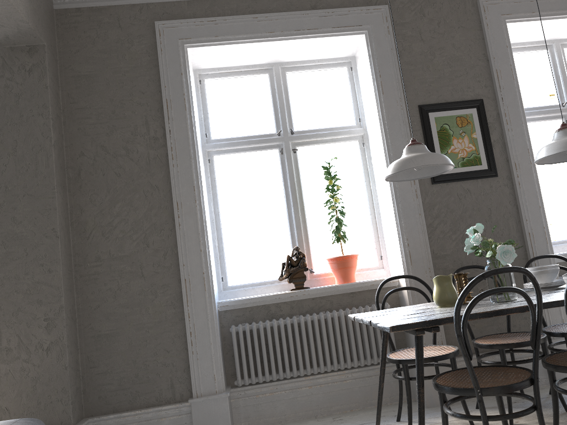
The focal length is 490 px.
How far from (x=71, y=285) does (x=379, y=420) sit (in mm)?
2131

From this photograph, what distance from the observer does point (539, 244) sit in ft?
11.9

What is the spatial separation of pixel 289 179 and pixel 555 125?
244 inches

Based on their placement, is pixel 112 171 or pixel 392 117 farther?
pixel 392 117

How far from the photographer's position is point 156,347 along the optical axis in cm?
327

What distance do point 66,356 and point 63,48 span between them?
214 cm

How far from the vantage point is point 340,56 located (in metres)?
4.09

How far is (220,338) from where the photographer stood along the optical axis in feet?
11.0

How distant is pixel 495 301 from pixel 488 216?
135 centimetres

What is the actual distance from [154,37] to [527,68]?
6.88m

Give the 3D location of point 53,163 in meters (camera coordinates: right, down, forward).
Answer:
(-1.63, -0.32, 3.19)

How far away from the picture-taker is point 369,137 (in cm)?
399

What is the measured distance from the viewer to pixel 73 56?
3.51m

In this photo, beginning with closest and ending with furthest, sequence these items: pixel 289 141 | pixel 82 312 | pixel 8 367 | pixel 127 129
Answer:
pixel 8 367
pixel 82 312
pixel 127 129
pixel 289 141

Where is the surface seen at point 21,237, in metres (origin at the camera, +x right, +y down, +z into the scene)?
(-1.79, 0.16, 3.10)

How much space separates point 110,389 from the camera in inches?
126

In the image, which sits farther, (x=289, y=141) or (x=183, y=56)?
(x=289, y=141)

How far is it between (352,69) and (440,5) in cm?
83

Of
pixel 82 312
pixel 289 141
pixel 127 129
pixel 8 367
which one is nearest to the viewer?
pixel 8 367

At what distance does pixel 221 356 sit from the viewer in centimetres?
330

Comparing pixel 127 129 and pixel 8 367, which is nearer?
pixel 8 367

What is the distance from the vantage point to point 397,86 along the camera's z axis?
370cm

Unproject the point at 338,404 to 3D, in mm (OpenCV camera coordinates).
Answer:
(244, 1382, 3532)
